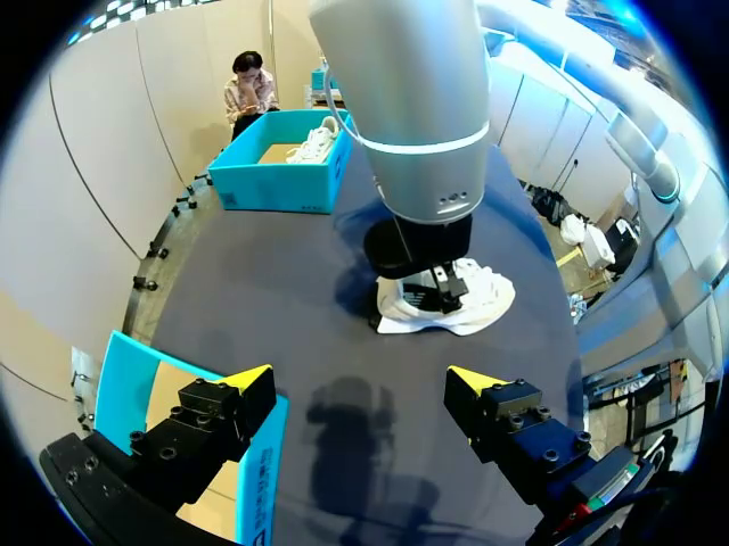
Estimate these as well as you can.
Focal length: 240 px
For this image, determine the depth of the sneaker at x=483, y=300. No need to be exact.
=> 37 cm
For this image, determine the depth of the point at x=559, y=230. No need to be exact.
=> 179 cm
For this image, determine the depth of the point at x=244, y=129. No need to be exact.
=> 132 cm
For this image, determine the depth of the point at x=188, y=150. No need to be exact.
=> 155 cm
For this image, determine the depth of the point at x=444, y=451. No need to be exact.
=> 30 cm
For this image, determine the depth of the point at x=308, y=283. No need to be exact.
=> 45 cm
